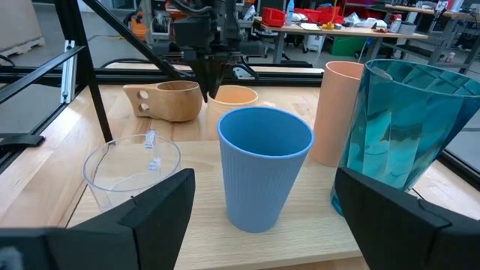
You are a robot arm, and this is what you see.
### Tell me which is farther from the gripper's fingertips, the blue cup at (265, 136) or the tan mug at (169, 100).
tan mug

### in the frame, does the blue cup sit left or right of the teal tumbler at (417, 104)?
left

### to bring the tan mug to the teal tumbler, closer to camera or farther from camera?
closer

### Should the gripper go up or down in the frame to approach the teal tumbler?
up

